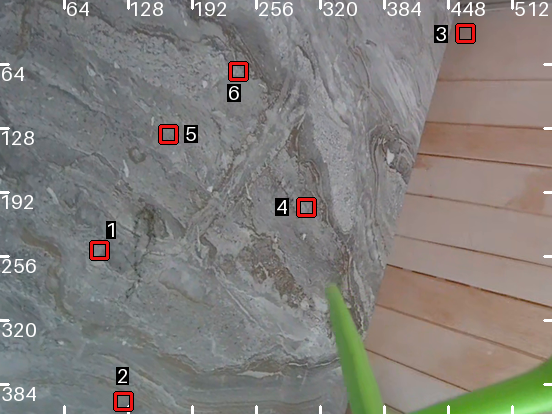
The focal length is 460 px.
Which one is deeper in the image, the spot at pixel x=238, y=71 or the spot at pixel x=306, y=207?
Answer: the spot at pixel x=306, y=207
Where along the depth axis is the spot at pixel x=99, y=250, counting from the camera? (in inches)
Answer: approximately 15.0 in
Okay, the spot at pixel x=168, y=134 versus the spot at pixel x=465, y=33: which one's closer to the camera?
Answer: the spot at pixel x=168, y=134
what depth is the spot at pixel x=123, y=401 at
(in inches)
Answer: approximately 16.1 in
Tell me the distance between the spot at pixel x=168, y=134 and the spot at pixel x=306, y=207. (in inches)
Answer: approximately 7.4 in
